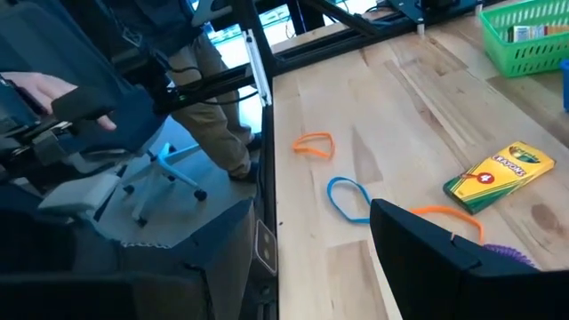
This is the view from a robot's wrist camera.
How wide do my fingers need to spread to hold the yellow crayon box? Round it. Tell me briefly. It's about 4 cm across.
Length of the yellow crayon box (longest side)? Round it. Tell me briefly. Estimated 10 cm.
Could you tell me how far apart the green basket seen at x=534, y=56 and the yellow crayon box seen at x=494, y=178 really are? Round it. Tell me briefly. The distance is about 20 cm.
